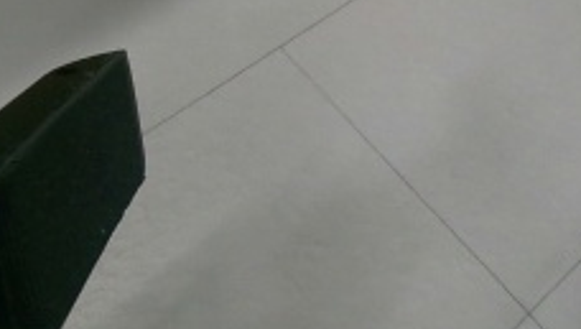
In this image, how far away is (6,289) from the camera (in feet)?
0.226

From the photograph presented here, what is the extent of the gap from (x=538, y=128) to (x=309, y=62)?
64mm

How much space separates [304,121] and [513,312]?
68 mm

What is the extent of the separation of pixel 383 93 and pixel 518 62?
1.58 inches

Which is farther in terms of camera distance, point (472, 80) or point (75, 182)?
point (472, 80)

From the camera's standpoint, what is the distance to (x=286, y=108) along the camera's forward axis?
0.146 m

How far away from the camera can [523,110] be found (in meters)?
0.142

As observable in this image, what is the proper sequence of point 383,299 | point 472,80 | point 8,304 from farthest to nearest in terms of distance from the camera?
point 472,80
point 383,299
point 8,304

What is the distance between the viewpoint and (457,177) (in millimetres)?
136

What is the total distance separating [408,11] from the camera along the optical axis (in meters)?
0.157

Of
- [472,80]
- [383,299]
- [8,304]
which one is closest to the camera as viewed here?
[8,304]

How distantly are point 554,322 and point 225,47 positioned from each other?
0.355 feet

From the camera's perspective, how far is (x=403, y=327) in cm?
12.3

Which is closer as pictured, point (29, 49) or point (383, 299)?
point (383, 299)

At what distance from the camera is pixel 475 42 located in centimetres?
15.2

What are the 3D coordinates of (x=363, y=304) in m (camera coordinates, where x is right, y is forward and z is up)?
(0.017, 0.125, -0.031)

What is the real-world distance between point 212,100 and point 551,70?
0.307ft

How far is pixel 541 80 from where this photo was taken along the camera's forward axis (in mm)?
146

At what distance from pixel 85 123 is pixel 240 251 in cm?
5.8

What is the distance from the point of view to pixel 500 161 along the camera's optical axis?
0.450 feet

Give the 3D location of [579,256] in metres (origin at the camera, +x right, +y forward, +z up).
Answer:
(0.068, 0.126, -0.022)

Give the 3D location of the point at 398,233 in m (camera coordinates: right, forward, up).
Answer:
(0.026, 0.131, -0.016)

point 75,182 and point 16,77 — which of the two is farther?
point 16,77
